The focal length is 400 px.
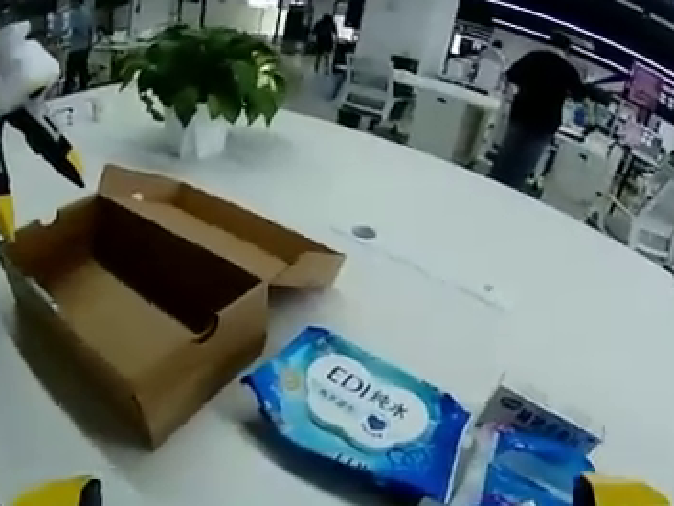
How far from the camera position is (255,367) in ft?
1.23

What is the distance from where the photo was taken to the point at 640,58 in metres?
4.29

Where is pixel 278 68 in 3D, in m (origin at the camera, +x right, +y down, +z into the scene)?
(-0.127, -0.415, 0.827)

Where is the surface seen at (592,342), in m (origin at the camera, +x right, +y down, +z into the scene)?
(0.379, 0.120, 0.500)

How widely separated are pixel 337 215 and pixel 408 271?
0.577 ft

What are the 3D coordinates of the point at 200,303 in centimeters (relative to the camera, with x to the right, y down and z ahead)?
(-14.3, 5.0, 40.1)

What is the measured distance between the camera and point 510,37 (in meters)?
5.26

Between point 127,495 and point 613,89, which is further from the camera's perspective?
point 613,89

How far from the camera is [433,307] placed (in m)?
0.51

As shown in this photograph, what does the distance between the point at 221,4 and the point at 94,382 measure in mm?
6689

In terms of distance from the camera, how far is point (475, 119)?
322.7 centimetres

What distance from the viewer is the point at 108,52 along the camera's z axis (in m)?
4.67

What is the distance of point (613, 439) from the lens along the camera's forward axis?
0.35m

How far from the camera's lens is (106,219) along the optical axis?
454mm

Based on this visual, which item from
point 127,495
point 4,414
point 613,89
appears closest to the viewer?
point 127,495

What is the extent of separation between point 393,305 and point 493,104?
10.430 feet

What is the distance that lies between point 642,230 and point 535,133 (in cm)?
98.4

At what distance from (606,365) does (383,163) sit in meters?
0.69

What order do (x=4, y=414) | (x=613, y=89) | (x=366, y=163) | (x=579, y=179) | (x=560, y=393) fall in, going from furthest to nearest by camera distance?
(x=613, y=89), (x=579, y=179), (x=366, y=163), (x=560, y=393), (x=4, y=414)

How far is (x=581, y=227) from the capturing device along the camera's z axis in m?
0.92

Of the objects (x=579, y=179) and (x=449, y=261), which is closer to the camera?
(x=449, y=261)

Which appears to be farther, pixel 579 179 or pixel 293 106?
pixel 293 106
